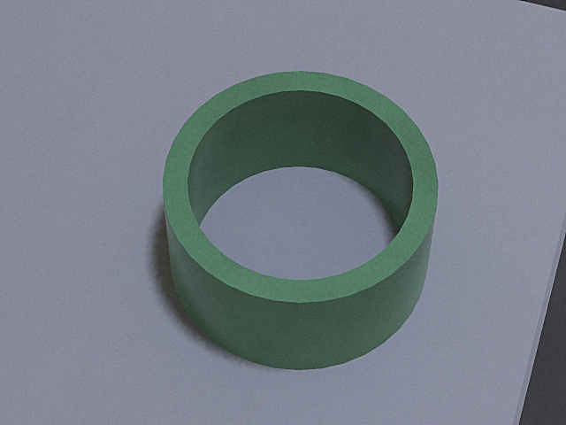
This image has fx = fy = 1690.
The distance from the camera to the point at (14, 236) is 61.2cm.
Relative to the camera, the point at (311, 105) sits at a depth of 59.4cm.
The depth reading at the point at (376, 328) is 57.5cm.
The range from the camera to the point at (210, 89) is 64.7cm.
